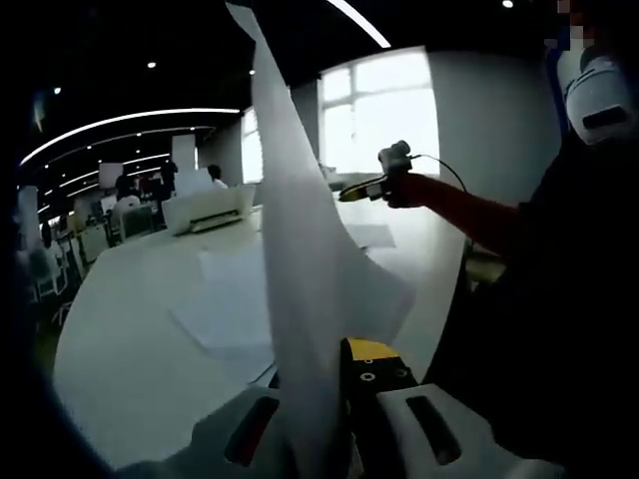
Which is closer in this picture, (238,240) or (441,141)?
(238,240)

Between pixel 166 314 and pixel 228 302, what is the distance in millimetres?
103

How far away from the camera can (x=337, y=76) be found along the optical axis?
240.5cm

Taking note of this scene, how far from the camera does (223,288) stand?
292mm

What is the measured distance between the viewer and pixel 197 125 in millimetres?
3734

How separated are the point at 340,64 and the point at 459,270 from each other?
323.9cm

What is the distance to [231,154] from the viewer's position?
14.402 feet

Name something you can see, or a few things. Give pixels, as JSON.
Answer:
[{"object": "white table", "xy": [130, 338]}]

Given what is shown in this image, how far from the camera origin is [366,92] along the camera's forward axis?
2255 mm

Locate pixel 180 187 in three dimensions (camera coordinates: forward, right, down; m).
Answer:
(0.812, -0.782, -0.265)

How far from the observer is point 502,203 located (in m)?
1.695

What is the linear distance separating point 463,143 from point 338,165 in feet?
5.530

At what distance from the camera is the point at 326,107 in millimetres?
2661

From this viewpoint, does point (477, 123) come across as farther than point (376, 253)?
Yes

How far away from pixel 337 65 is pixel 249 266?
3221 millimetres

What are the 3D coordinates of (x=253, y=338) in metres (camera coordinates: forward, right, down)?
(0.194, -0.089, 0.105)

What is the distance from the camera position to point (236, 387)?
130 mm

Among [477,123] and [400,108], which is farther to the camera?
[400,108]
